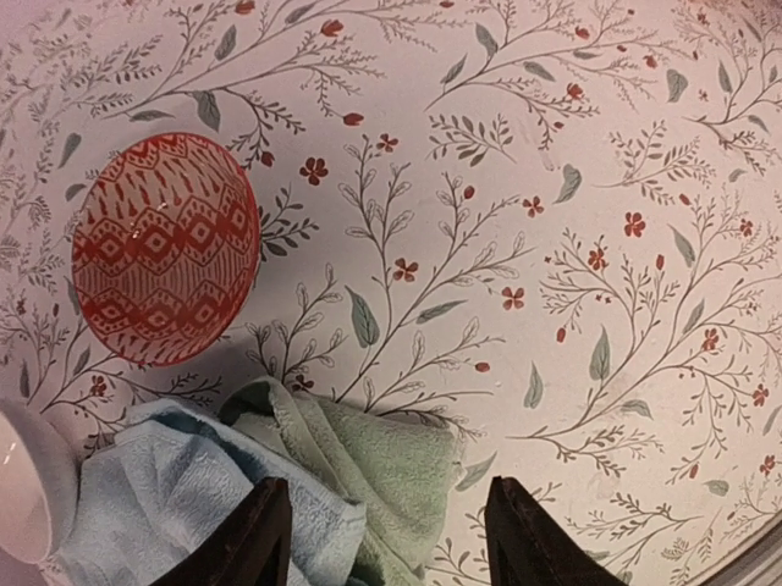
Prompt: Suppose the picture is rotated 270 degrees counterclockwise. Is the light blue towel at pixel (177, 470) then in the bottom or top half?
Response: top

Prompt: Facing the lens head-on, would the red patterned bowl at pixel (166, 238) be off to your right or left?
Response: right

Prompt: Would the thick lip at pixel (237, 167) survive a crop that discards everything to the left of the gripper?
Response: no

